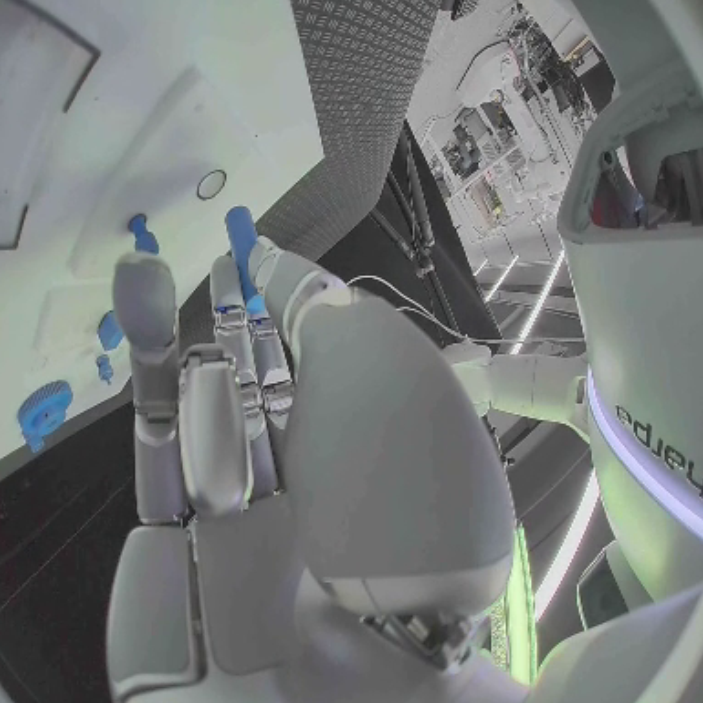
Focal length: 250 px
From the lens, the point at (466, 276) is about one hundred forty centimetres away.
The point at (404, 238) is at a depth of sixty-nine centimetres.
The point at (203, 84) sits seven centimetres from the camera.
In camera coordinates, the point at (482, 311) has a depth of one hundred forty-seven centimetres.
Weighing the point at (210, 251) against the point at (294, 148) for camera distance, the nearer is the point at (294, 148).
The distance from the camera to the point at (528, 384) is thirty-eight centimetres.
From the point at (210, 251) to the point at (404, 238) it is sixty centimetres.
